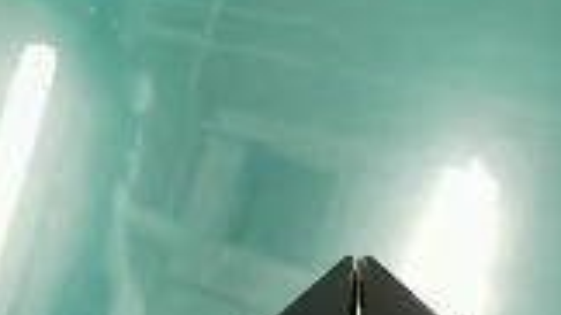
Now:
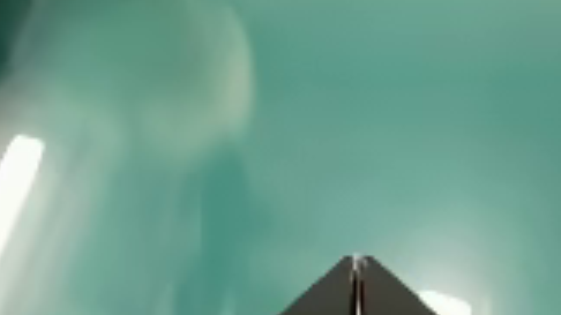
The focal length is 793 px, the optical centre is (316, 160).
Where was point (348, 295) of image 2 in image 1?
on the gripper
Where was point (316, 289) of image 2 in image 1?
on the gripper
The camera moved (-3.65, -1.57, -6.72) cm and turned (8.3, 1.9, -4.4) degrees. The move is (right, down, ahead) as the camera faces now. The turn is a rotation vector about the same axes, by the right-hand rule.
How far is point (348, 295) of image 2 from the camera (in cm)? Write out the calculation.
In image 1: it moves with the camera, so can't triangulate
Estimated depth ≈ 14.4 cm
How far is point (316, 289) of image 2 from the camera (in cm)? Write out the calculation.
In image 1: it moves with the camera, so can't triangulate
Estimated depth ≈ 14.7 cm
